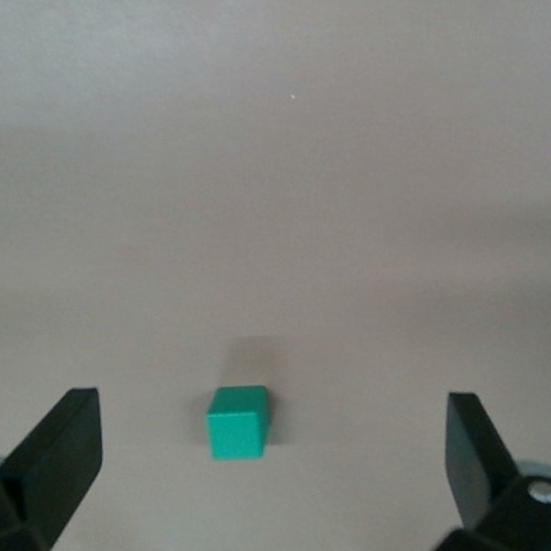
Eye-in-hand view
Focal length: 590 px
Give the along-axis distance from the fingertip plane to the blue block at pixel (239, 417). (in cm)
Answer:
35.5 centimetres
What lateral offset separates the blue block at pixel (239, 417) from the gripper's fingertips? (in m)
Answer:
left by 0.058 metres
